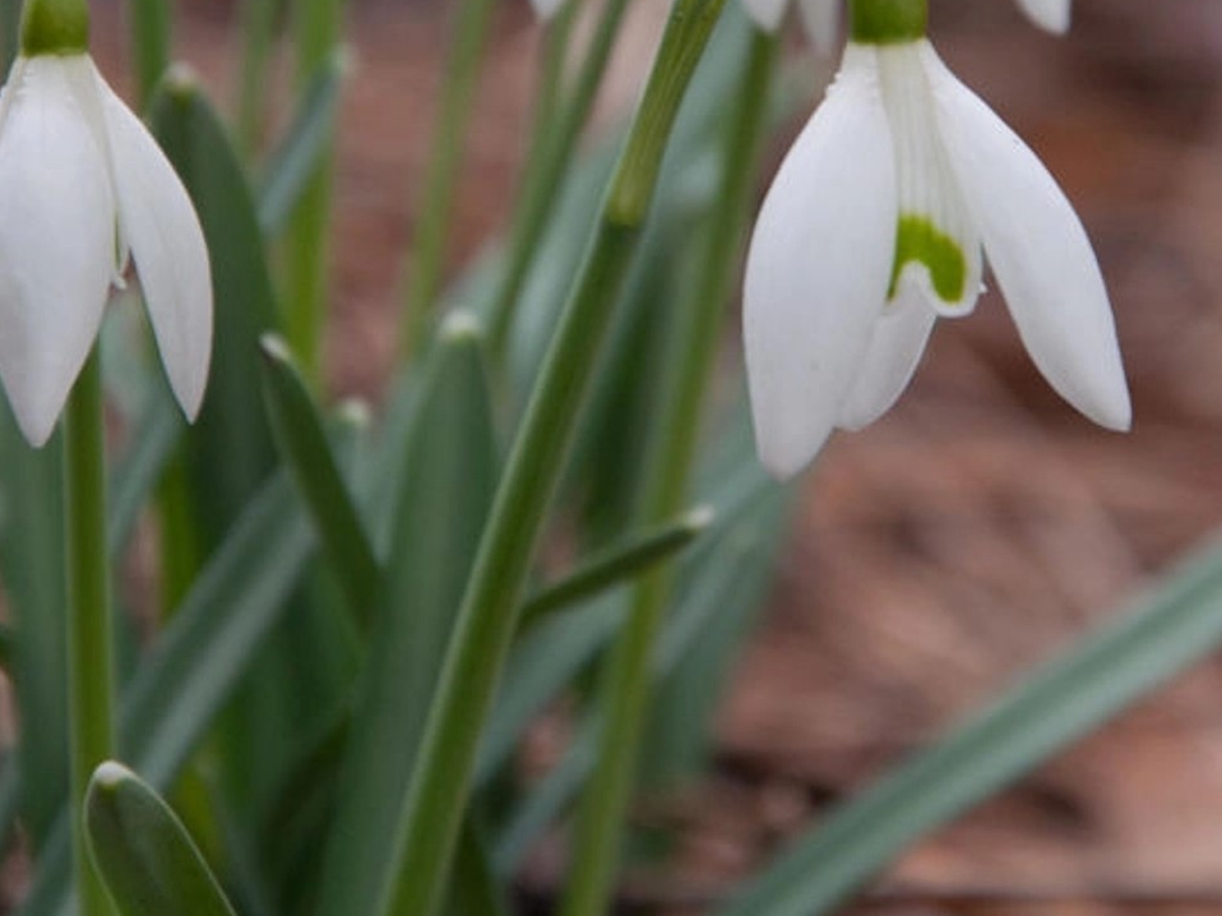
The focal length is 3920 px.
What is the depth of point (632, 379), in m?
0.311
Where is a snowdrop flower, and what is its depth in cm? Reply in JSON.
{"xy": [907, 231], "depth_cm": 20.1}
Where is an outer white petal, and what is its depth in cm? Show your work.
Position in the image: (819, 268)
Edge pixels: (777, 475), (861, 46)
Size in the image = sqrt((861 - 777)^2 + (475 - 46)^2) = 437 px
Actual size ≈ 2.2 cm
Distance = focal length * actual size / size in the image = 3920 * 2.2 / 437 = 19.7 cm
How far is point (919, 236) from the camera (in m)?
0.201
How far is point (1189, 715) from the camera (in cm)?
36.8
